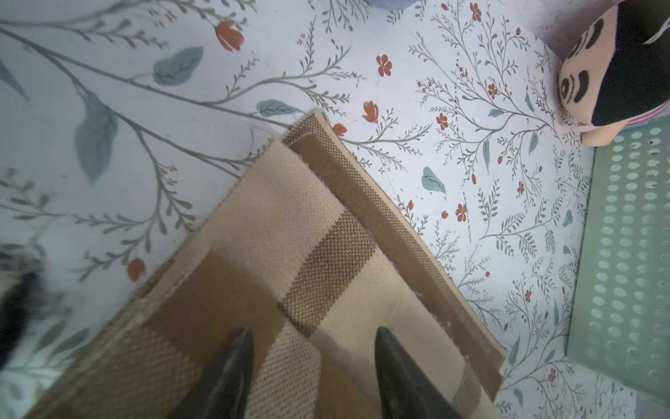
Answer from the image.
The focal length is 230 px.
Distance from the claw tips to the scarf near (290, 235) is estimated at 5.3 cm.
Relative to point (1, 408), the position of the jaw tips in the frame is higher.
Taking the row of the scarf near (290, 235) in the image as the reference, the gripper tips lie below it.
